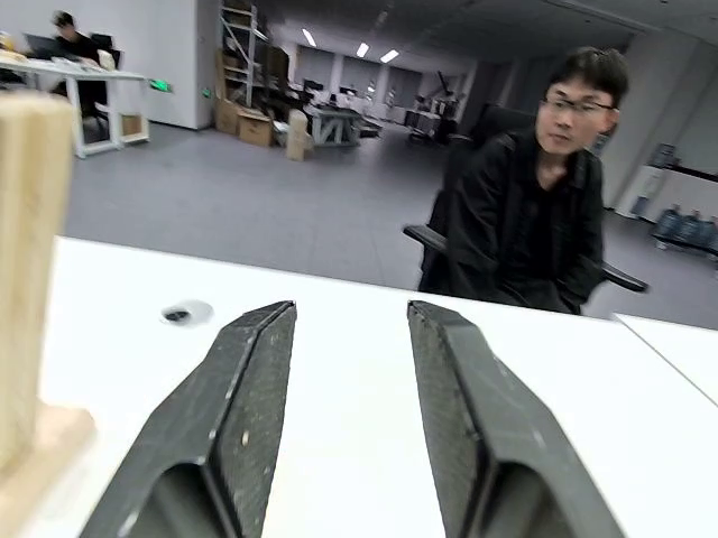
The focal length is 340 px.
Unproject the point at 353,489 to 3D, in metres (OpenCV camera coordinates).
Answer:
(0.000, 0.157, 0.271)

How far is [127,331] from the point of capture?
1.194 feet

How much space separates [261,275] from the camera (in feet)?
1.677

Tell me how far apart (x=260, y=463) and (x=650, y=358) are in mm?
671

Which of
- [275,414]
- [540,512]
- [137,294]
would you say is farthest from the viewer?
[137,294]

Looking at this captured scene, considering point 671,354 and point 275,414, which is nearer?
point 275,414

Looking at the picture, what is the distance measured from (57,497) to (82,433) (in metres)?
0.042

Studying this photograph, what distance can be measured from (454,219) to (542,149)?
327 mm

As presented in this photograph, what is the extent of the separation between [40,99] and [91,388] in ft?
0.823

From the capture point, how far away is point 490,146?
42.05 inches

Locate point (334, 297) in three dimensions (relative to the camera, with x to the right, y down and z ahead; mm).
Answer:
(-28, 10, 496)

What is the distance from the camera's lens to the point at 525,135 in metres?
1.056

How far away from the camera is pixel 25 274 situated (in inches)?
5.74

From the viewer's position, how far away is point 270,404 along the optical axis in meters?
0.075

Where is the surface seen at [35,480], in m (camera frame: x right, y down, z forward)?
(-0.194, 0.115, 0.204)

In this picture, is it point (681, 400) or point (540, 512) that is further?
point (681, 400)

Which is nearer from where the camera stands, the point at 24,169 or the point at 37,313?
the point at 24,169

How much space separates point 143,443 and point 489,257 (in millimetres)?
1081

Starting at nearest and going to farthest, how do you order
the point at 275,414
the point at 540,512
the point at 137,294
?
1. the point at 540,512
2. the point at 275,414
3. the point at 137,294

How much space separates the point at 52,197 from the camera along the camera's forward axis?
0.464 feet

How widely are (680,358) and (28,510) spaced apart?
0.808 m

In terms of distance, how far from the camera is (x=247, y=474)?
0.063 metres

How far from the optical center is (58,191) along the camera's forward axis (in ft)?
0.469
